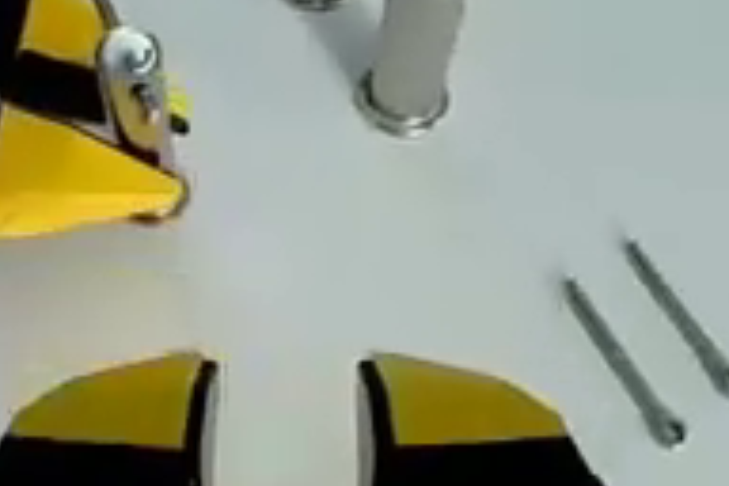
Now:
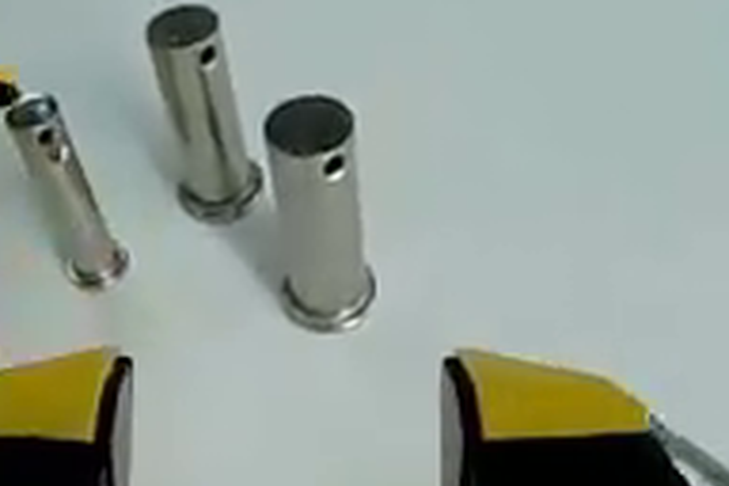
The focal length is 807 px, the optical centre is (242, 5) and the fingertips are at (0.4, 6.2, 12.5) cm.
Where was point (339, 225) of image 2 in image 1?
[437, 36]
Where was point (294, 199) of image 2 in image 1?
[403, 2]
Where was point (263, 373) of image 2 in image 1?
[330, 172]
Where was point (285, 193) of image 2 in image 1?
out of view
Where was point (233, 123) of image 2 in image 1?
out of view
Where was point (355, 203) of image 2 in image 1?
[457, 18]
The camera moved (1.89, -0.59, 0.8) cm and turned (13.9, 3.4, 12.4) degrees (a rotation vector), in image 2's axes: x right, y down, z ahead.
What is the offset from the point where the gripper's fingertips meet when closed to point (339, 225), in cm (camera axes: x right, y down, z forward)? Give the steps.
In image 1: (437, 36)
Lens distortion: small
With the camera's turn undone = (437, 36) rotated by (-13.9, -3.4, -12.4) degrees = (416, 195)
Parallax in x = 416 − 339 = 77 px
Pixels from centre = 416 − 242 = 174 px
Depth = (focal length × move right − pixels from centre × move ahead) / parallax = (807 × 1.89 − 174 × 0.8) / 77 = (1525.23 − 139.2) / 77 = 1386.03 / 77 = 18.0 cm
Right of the camera ≈ 2.2 cm
Down from the camera ≈ 5.1 cm
Offset = (right, down, depth) − fingertips = (2.2, 5.1, 18.0) − (0.4, 6.2, 12.5) = (1.8, -1.1, 5.5) cm
If I closed now, would that point be between the fingertips? no
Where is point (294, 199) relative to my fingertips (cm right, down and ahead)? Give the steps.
In image 1: (403, 2)
Lens distortion: small
With the camera's turn undone = (403, 2) rotated by (-13.9, -3.4, -12.4) degrees = (374, 169)
Parallax in x = 374 − 294 = 80 px
Pixels from centre = 374 − 242 = 132 px
Depth = (focal length × move right − pixels from centre × move ahead) / parallax = (807 × 1.89 − 132 × 0.8) / 80 = (1525.23 − 105.6) / 80 = 1419.63 / 80 = 17.7 cm
Right of the camera = (x − centre x) × depth / focal length = (294 − 242) × 17.7 / 807 = 1.1 cm
Down from the camera = (y − centre y) × depth / focal length = (199 − 5) × 17.7 / 807 = 4.3 cm
Offset = (right, down, depth) − fingertips = (1.1, 4.3, 17.7) − (0.4, 6.2, 12.5) = (0.7, -1.9, 5.2) cm
If I closed now, would that point be between the fingertips? no
